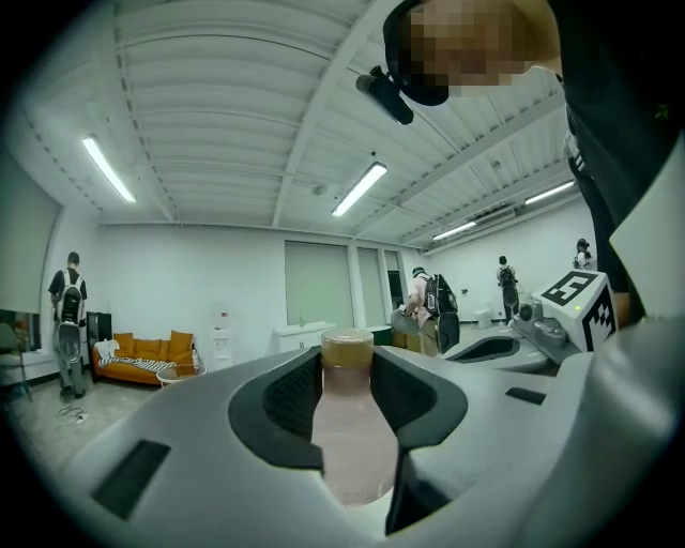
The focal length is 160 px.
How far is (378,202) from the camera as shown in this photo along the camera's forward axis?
320.8 cm

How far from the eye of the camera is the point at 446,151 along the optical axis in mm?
1823

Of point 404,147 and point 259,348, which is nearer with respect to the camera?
point 404,147

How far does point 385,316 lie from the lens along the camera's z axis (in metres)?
4.716

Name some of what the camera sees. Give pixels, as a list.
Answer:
- bottle (348, 428)

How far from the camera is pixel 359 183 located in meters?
2.035

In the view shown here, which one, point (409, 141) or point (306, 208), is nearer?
point (409, 141)

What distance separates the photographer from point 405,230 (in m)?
4.669

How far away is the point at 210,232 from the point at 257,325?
216.8 cm

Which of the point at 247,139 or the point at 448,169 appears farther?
the point at 448,169

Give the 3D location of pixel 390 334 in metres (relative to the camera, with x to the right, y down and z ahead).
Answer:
(1.152, 1.527, 3.738)

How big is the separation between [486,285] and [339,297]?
4679 mm

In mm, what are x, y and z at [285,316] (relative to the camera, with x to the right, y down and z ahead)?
(-1216, 923, 3221)

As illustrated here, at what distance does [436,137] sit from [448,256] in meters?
4.581

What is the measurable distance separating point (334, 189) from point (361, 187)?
743 mm

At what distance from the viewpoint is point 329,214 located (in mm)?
3491

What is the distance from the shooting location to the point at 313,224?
12.312ft

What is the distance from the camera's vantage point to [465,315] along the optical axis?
4.782m
